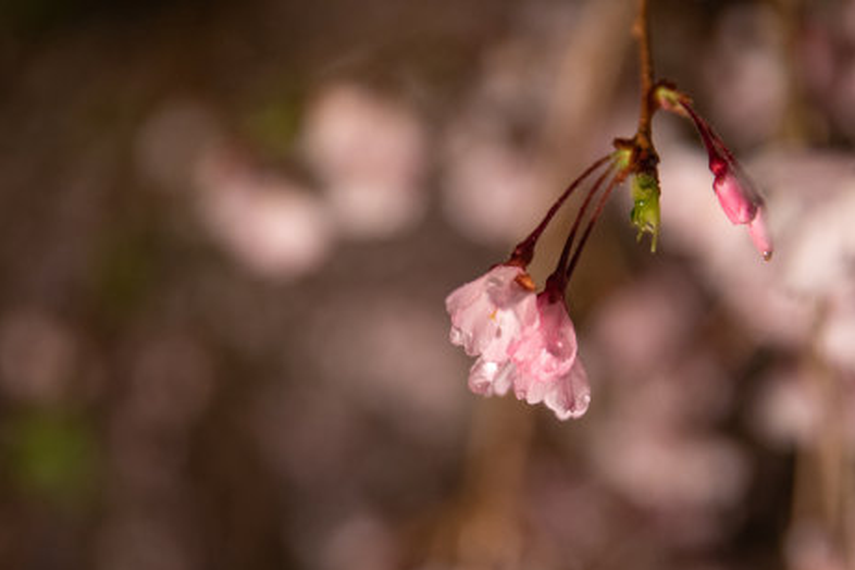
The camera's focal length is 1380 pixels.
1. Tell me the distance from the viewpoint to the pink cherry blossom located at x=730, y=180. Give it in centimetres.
18.4 cm
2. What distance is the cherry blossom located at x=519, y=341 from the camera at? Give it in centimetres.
19.4 cm
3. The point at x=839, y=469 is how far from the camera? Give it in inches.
10.9 in
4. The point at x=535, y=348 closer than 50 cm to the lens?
yes
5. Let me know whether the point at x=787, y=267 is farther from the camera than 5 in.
yes
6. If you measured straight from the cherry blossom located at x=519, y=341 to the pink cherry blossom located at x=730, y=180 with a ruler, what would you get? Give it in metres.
0.036 m
